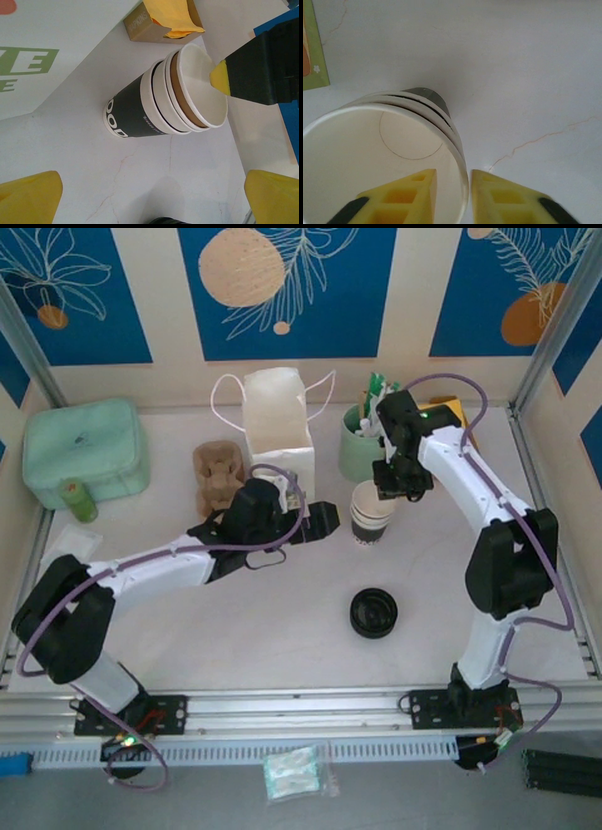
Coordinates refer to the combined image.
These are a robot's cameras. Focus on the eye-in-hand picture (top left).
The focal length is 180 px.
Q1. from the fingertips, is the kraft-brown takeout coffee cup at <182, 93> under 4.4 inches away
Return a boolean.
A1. True

